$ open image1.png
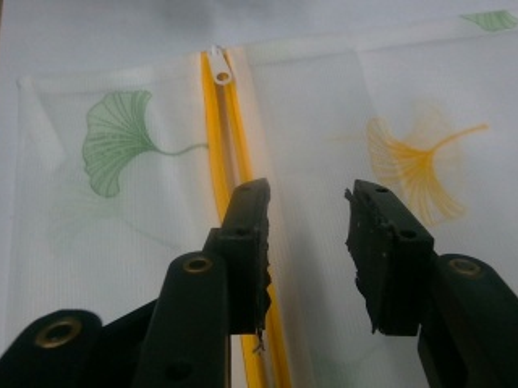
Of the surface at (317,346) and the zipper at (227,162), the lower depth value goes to the surface at (317,346).
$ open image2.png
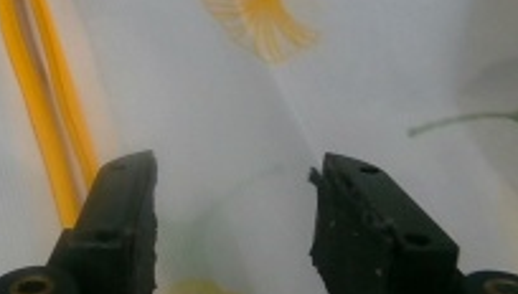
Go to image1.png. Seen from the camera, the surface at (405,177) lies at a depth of six inches.
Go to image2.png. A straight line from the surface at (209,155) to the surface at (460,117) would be three inches long.
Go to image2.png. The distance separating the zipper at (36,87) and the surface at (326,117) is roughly four inches.
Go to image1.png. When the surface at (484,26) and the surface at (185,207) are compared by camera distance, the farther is the surface at (484,26).
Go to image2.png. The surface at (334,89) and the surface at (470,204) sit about two inches from each other.
